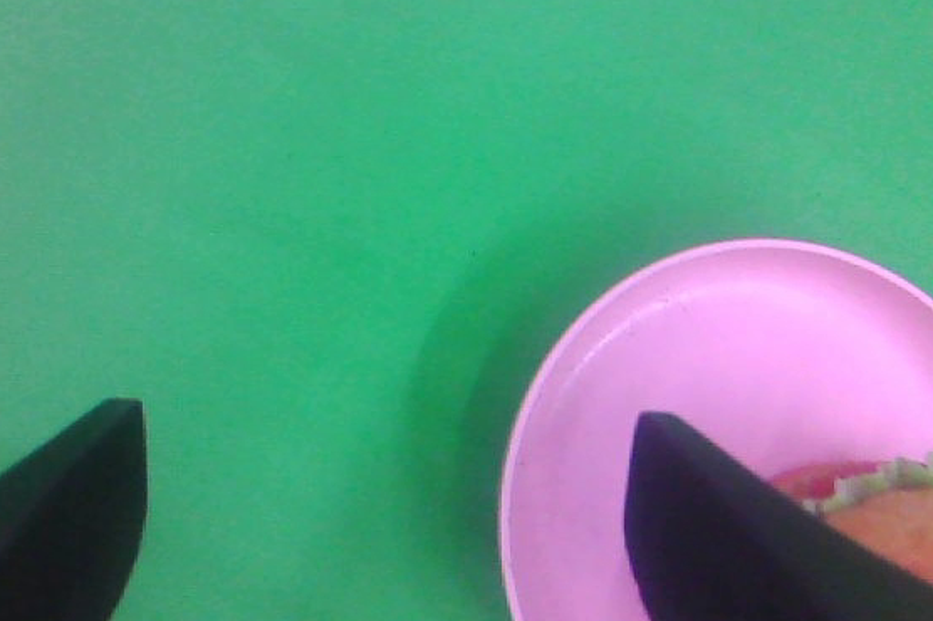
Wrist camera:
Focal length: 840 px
[request] Determine the axial distance between the fingertips and the pink plate at <700, 380>.
[reply] 175 millimetres
[request] Right or left: which way to slide the gripper toward the pink plate at <700, 380>?
[reply] Right
[request] How much distance separates the camera from the burger at <868, 500>?
[reply] 261 millimetres
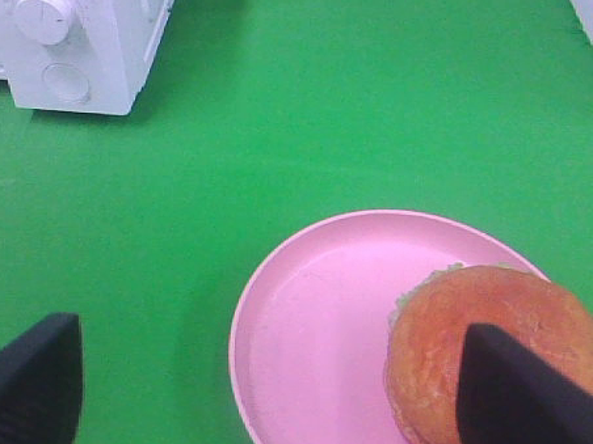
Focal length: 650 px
[request] Determine the axial distance between the fingertips and the pink plate at <306, 360>.
[reply] 221 millimetres
[request] Right or left: which way to slide the gripper toward the pink plate at <306, 360>?
[reply] Right
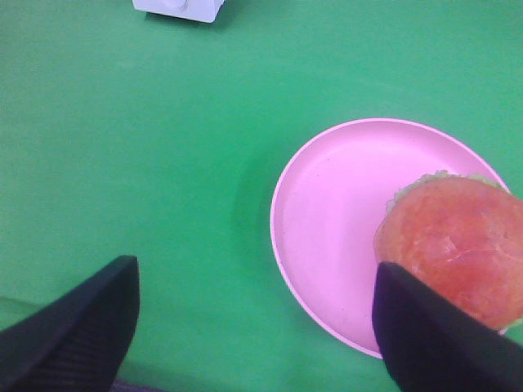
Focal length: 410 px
[request] Determine the axial distance between the fingertips and the burger at <453, 246>.
[reply] 115 millimetres
[request] Right or left: which way to slide the gripper toward the burger at <453, 246>?
[reply] Right
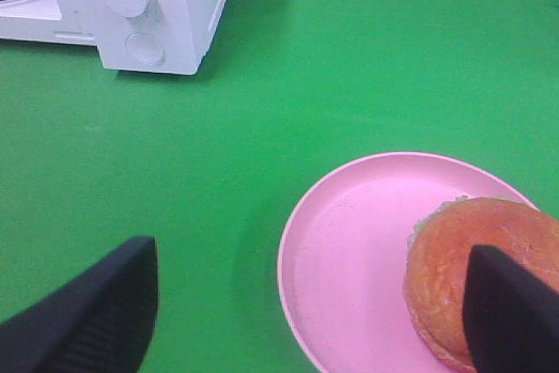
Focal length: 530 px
[request] Determine the axial distance between the fingertips and the burger at <510, 228>.
[reply] 161 millimetres
[request] Right or left: which way to slide the gripper toward the pink plate at <350, 244>?
[reply] Right
